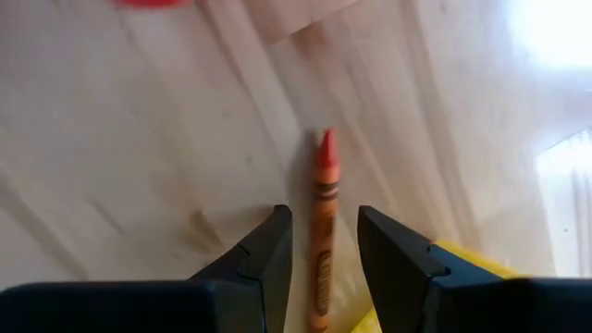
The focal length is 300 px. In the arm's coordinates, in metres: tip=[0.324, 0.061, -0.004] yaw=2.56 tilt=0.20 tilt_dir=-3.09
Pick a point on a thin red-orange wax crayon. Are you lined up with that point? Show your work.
Thin red-orange wax crayon: at (321, 222)
Going straight down, the gripper lands at: (329, 215)
Offset right in the picture ~ -0.003 m
Offset up in the picture ~ -0.003 m
Picture right, in the arm's axes = (cos(yaw), sin(yaw)) = (cos(2.56), sin(2.56)) = (-0.836, 0.549)
Picture up, in the arm's axes = (-sin(yaw), cos(yaw)) = (-0.549, -0.836)
Move = offset right * picture right + offset up * picture up = -0.003 * (-0.836, 0.549) + (-0.003) * (-0.549, -0.836) = (0.004, 0.001) m
New position = tip + move = (0.324, 0.061) + (0.004, 0.001) = (0.328, 0.062) m
Distance to move = sqrt(0.004**2 + 0.001**2) = 0.004 m
Lined up (within 0.02 m)? 0.004 < 0.02, so yes
